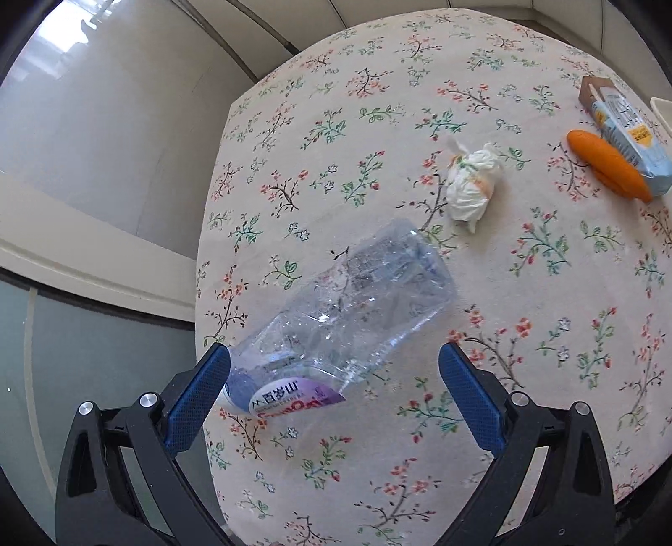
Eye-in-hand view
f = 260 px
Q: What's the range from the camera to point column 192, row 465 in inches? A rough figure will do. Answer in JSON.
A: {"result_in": 8}
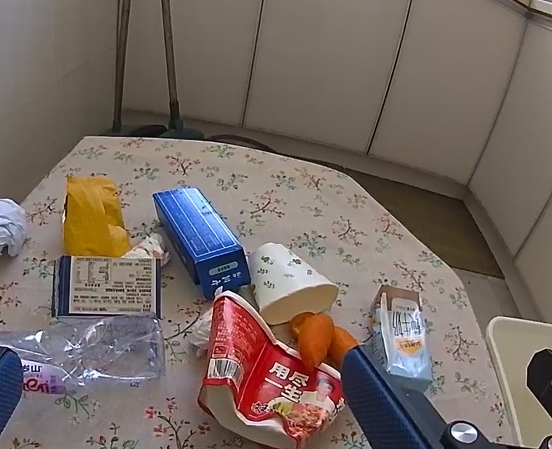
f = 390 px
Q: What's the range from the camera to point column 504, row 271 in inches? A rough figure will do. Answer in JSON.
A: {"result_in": 41}
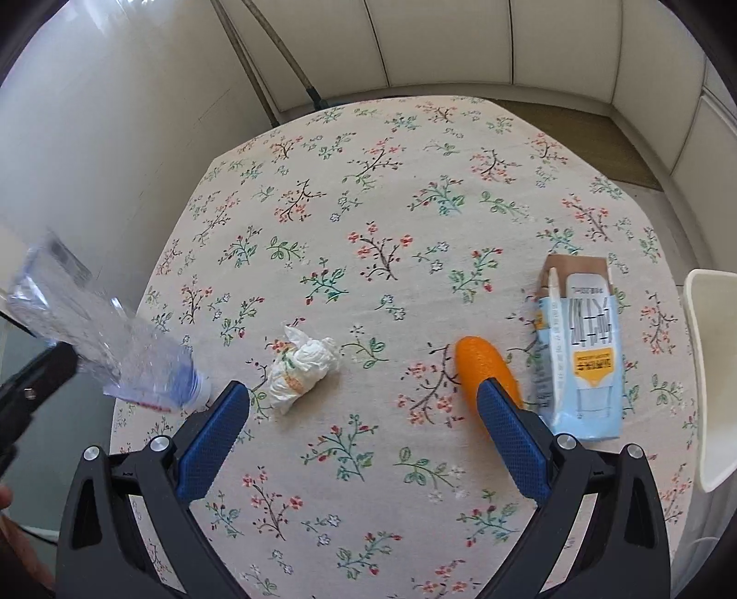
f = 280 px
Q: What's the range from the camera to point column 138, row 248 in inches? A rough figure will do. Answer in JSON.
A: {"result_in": 16}
